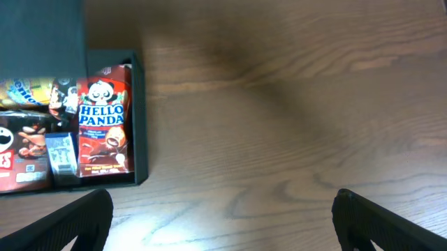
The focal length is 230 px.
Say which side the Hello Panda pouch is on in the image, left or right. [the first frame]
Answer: left
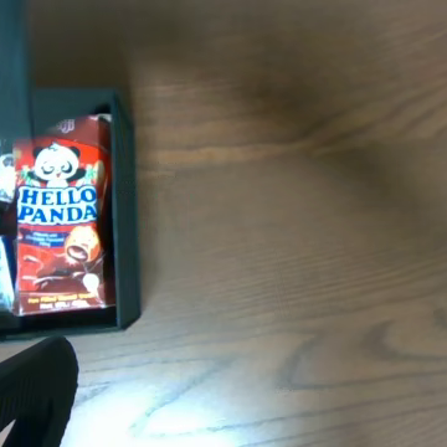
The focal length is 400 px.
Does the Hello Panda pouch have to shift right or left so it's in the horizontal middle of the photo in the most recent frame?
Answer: right
